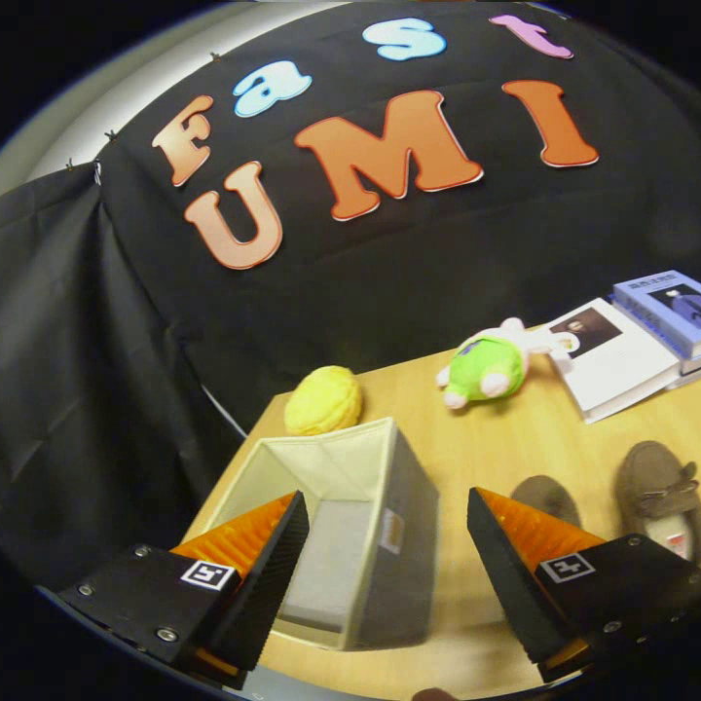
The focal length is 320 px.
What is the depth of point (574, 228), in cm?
56.9
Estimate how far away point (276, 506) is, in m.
0.125
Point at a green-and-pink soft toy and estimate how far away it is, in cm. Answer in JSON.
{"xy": [482, 376], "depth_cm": 42.1}
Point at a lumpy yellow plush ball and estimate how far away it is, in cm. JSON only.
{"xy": [326, 400], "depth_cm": 54.6}
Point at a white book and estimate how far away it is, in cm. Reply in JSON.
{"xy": [621, 366], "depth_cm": 36.1}
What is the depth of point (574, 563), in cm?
6.2
